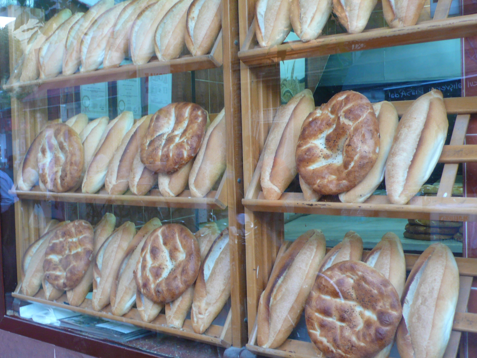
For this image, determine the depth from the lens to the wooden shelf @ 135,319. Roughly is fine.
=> The wooden shelf @ 135,319 sits about 1.9 meters away.
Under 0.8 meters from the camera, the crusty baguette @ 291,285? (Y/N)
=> N.
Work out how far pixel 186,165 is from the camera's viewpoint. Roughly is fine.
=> Around 1.8 meters.
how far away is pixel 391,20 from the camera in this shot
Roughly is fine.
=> About 1.5 meters from the camera.
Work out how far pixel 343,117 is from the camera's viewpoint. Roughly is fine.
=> Close to 1.6 meters.
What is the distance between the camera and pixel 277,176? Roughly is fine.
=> Its depth is about 1.7 meters.
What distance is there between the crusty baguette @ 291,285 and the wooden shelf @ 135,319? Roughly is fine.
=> Somewhere around 0.5 meters.
